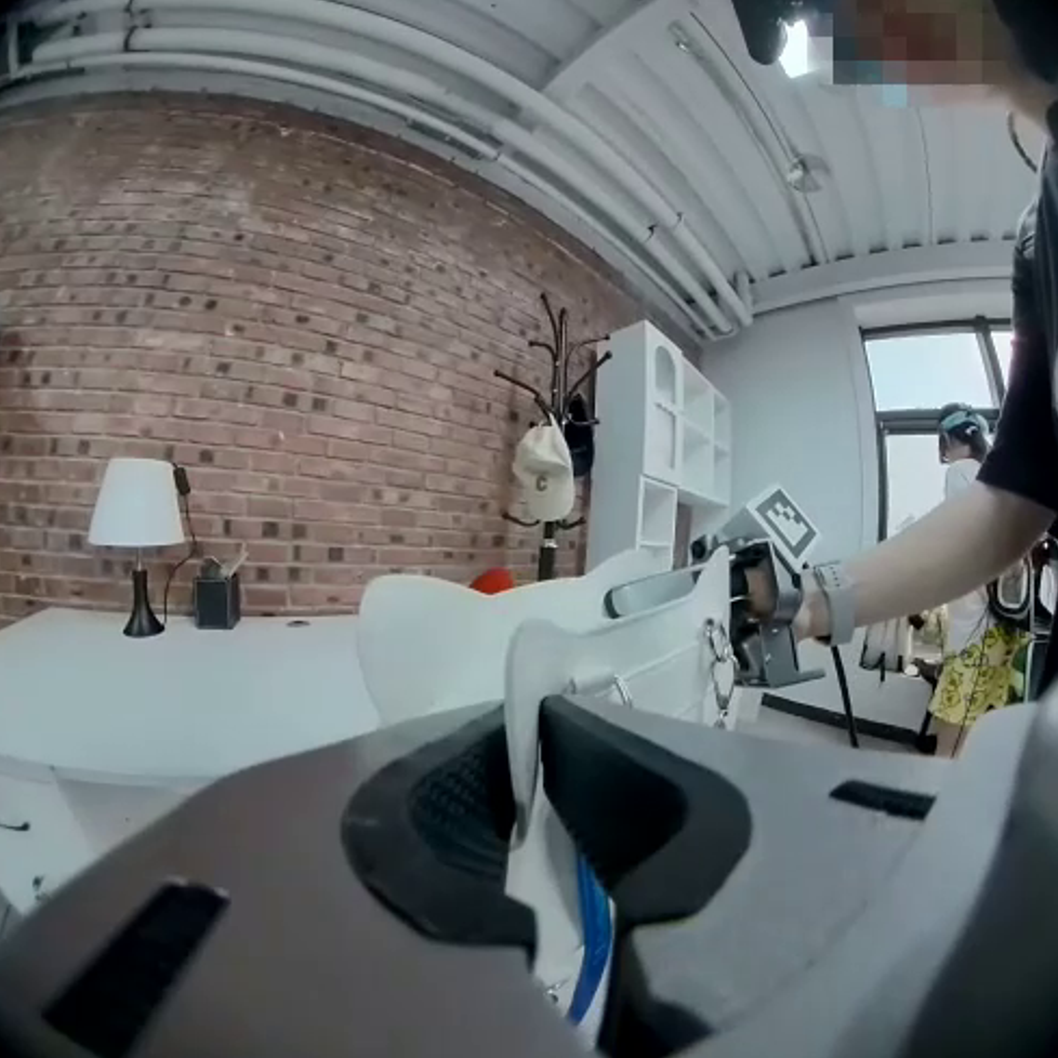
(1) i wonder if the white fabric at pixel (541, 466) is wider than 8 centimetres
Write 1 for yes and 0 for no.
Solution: 1
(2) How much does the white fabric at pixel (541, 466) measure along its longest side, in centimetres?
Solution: About 26.3 centimetres
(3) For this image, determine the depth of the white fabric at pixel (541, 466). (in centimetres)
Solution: About 87.8 centimetres
